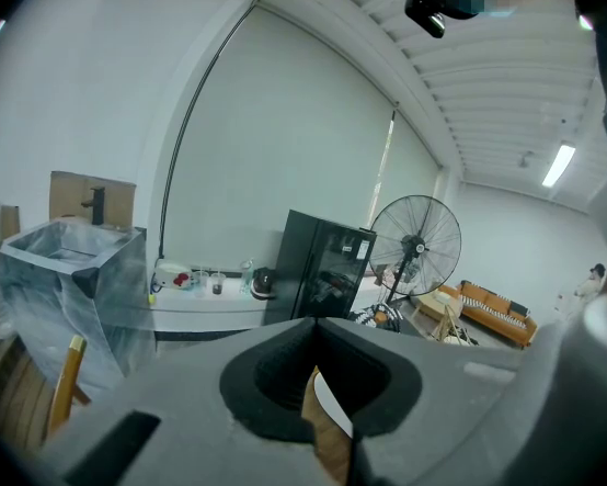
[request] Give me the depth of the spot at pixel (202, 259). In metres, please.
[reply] Maybe 1.081 metres.
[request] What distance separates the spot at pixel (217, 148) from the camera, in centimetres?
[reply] Roughly 90.6 centimetres from the viewpoint.
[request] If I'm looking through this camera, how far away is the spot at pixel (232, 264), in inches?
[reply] It's roughly 47.2 inches from the lens.
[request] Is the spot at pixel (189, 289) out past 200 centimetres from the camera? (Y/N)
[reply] N.
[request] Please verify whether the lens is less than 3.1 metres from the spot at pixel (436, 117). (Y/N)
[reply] Y.
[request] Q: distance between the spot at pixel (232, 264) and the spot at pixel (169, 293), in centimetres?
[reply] 47.7 centimetres
